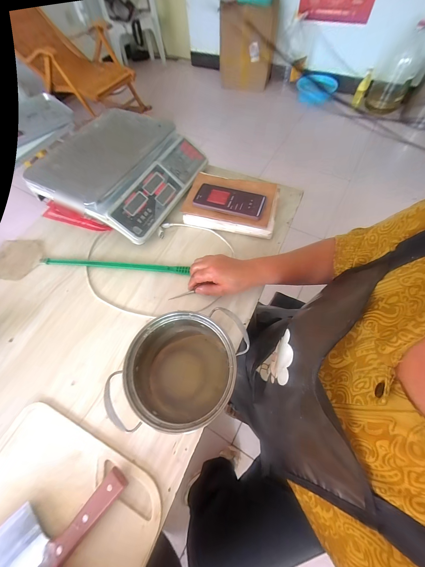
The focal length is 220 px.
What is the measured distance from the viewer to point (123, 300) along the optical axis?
44.8 centimetres

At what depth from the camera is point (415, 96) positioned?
6.094ft

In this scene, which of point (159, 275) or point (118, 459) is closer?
point (118, 459)

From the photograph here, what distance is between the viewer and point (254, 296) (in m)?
0.434

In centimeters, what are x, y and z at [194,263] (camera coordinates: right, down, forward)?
(-3.5, -4.0, 43.5)

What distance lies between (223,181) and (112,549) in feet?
2.212

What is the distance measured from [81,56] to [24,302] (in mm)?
1893

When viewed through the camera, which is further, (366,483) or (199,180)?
(199,180)

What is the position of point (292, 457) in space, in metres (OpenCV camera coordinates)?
(0.094, 0.204, 0.258)

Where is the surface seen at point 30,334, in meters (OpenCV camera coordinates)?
(-0.359, 0.100, 0.434)

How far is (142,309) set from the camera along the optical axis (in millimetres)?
439

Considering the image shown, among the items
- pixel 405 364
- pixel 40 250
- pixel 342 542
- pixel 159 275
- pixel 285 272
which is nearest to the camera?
pixel 405 364

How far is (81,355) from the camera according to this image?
41.0cm

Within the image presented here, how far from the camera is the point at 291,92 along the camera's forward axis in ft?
7.012

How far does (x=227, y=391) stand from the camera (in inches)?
11.50

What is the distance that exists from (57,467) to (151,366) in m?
0.189

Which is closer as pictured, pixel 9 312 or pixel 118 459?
pixel 118 459

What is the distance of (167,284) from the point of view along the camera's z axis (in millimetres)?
456

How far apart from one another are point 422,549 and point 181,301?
15.15 inches

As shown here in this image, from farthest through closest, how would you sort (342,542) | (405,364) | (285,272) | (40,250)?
(40,250) → (285,272) → (342,542) → (405,364)

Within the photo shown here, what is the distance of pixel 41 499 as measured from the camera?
309 millimetres

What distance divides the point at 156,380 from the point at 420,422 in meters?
0.315

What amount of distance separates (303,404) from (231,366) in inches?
3.84
